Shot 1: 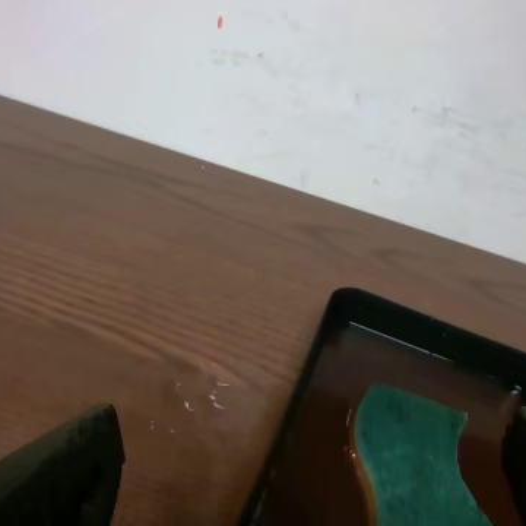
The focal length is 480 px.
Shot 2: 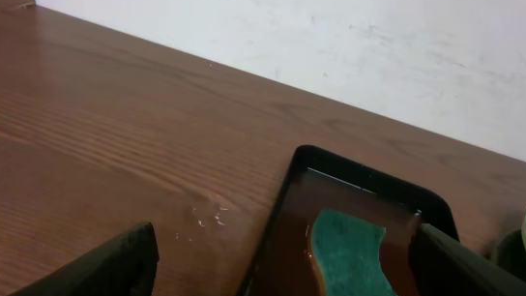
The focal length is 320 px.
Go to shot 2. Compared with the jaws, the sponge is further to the right in the image.
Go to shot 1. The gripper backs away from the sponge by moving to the left.
